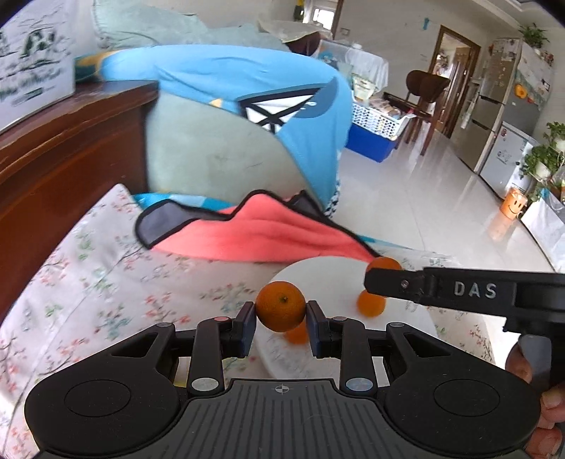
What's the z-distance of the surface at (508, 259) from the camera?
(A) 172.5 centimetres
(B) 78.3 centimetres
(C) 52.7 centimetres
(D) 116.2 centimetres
D

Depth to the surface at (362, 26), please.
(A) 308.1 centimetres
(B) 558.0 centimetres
A

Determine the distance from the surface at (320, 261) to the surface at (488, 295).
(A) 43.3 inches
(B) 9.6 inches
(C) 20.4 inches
B

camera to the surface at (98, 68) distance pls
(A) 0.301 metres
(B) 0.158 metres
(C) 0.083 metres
A

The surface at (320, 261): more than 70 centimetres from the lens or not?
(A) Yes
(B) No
B

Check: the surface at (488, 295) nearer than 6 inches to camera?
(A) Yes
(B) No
A

